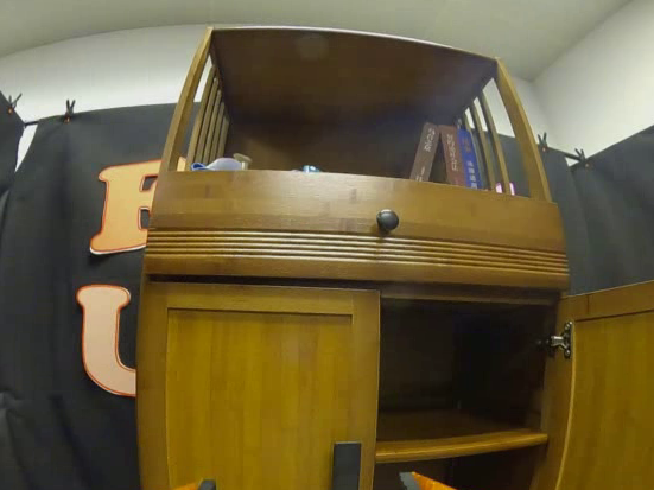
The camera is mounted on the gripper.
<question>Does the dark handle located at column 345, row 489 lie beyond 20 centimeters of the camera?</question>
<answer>yes</answer>
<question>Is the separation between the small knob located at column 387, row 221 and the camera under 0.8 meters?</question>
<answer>yes</answer>
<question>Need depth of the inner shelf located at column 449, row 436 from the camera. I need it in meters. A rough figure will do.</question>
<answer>I'd estimate 0.45 meters.</answer>
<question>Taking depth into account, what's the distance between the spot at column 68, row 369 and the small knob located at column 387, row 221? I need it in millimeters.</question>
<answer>About 930 millimeters, straight-line.</answer>
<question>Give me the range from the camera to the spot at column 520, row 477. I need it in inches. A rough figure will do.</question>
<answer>Depth: 17 inches.</answer>
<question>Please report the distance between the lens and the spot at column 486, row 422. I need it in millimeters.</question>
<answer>It's about 517 millimeters away.</answer>
